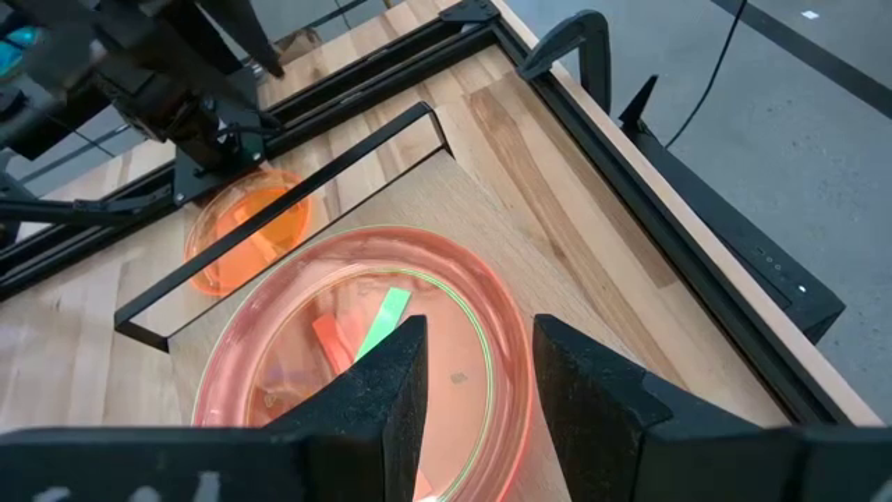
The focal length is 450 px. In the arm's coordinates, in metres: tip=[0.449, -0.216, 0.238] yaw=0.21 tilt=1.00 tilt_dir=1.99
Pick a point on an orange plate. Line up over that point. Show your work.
Orange plate: pixel (298, 326)
Where the gripper would land: (533, 411)
Gap right in the image ~ -0.113 m
Gap up in the image ~ 0.052 m
Image right, in the arm's axes = (cos(yaw), sin(yaw)) = (cos(0.21), sin(0.21)) = (0.978, 0.208)
Image up, in the arm's axes = (-sin(yaw), cos(yaw)) = (-0.208, 0.978)
Move = gap right * image right + gap up * image up = -0.113 * (0.978, 0.208) + 0.052 * (-0.208, 0.978) = (-0.121, 0.027) m
New position = tip + move = (0.449, -0.216) + (-0.121, 0.027) = (0.328, -0.189) m
Length of the move = sqrt((-0.121)**2 + 0.027**2) = 0.124 m
Lined up already (within 0.02 m)? 0.124 >= 0.02, so no
